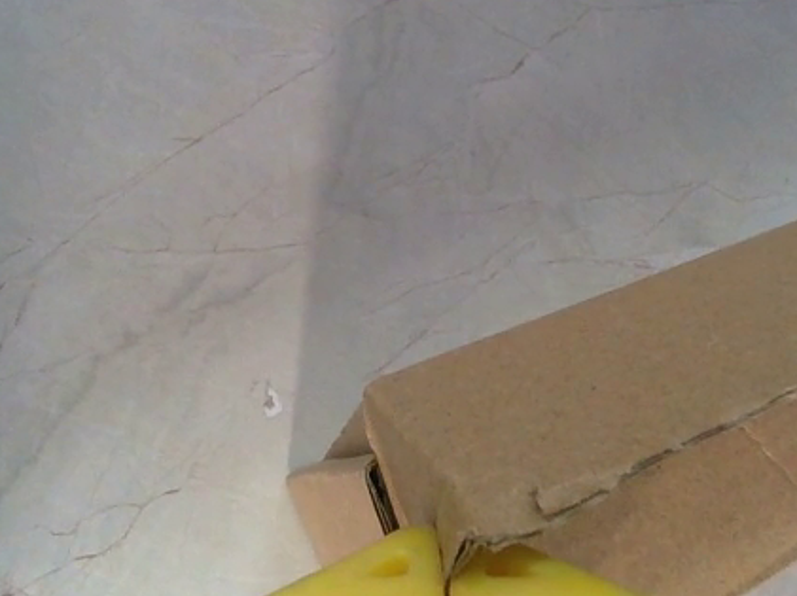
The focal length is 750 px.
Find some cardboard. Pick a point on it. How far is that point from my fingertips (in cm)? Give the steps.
Where the fingertips would meet: at (448, 573), depth ~ 9.3 cm
Cardboard: at (676, 432), depth ~ 9.0 cm
Forward = object depth - fingertip depth = 9.0 - 9.3 = -0.3 cm
Right of the fingertips ~ 2.8 cm
Down from the fingertips ~ -1.8 cm
Distance = sqrt(forward**2 + right**2 + down**2) = sqrt((-0.3)**2 + 2.8**2 + (-1.8)**2) = 3.3 cm
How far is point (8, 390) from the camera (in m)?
0.217
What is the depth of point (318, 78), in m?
0.268
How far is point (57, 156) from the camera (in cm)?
23.8
